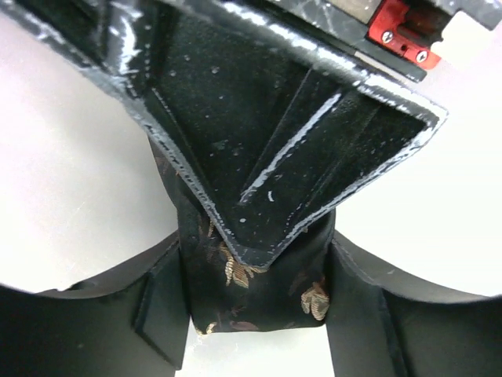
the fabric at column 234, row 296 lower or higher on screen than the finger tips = lower
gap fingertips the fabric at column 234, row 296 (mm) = 42
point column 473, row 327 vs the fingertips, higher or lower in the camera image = lower
